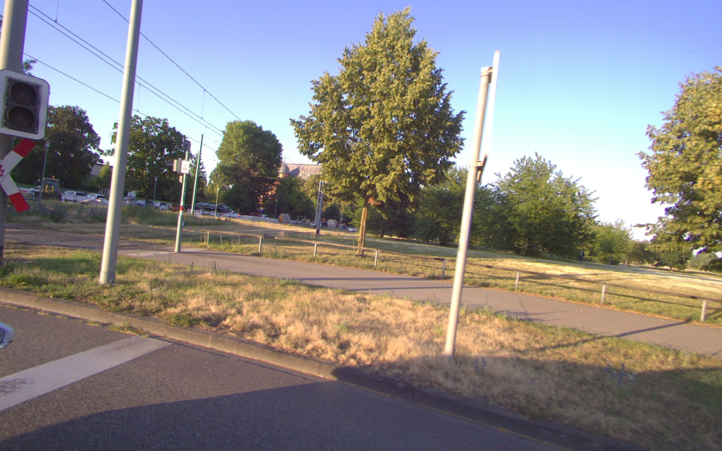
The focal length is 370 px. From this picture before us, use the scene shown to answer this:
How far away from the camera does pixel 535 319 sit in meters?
7.87

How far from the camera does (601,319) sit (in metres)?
8.60

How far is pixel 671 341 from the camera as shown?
7271 mm

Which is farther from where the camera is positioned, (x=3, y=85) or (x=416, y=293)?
(x=3, y=85)

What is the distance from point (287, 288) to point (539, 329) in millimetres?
4953

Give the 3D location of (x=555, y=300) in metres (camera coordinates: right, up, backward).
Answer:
(5.48, -1.79, -10.56)

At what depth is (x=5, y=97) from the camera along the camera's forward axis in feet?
85.6

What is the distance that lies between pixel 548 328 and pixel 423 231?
124 ft

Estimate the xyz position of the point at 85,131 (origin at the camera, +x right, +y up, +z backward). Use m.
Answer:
(-56.61, 20.45, -75.91)

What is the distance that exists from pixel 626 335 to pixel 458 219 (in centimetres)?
3369

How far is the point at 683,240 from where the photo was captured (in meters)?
12.2

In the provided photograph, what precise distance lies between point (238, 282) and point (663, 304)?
12.9 m

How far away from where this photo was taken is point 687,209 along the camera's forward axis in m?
12.0

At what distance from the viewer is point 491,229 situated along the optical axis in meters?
37.9

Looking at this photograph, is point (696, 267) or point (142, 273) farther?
point (696, 267)

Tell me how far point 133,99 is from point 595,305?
1200 cm

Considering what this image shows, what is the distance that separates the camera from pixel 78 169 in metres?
78.0

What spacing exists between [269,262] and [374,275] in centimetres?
343

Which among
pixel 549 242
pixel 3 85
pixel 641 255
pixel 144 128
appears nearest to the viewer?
pixel 3 85

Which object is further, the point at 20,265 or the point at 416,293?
the point at 416,293

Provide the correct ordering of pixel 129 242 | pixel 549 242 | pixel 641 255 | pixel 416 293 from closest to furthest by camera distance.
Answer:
pixel 416 293 → pixel 129 242 → pixel 549 242 → pixel 641 255

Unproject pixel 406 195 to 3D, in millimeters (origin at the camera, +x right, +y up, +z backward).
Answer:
(1957, 1732, -16487)

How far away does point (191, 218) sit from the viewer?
3196 centimetres
